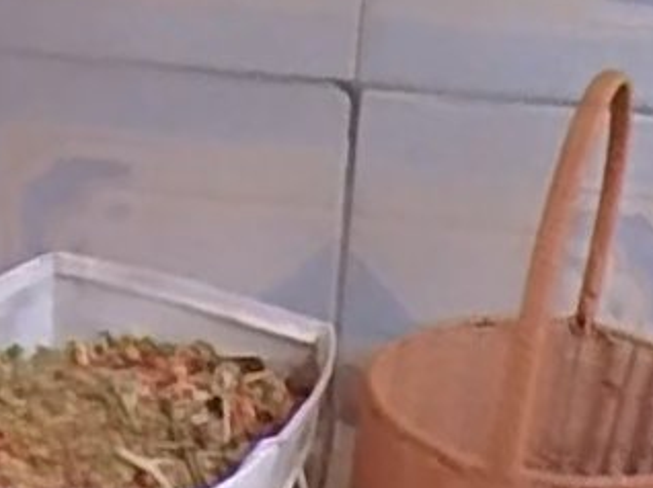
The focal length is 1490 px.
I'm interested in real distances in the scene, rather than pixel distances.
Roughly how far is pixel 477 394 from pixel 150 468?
9.38 inches

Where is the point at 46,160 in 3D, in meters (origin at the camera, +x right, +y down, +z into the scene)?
(-0.193, -0.057, 1.017)

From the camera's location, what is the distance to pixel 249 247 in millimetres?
1065

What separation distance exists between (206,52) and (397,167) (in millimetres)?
154

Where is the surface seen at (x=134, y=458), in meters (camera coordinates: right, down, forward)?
(-0.109, 0.122, 0.835)

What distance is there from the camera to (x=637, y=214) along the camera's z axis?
1016 mm

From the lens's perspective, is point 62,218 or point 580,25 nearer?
point 580,25

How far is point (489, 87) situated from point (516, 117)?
0.095ft

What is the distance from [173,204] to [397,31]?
0.19 meters

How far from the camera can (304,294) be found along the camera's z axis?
3.508 ft

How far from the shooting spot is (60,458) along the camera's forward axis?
845 mm

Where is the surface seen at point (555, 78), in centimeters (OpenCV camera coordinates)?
(14.7, -10.6, 98.0)

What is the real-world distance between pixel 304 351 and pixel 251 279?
10.4cm

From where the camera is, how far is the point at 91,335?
3.352 feet

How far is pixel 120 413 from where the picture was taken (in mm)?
865

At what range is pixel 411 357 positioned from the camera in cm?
96.4

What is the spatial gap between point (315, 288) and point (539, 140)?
18.8cm

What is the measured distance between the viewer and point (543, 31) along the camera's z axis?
3.165 feet

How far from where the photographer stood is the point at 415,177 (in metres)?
1.02
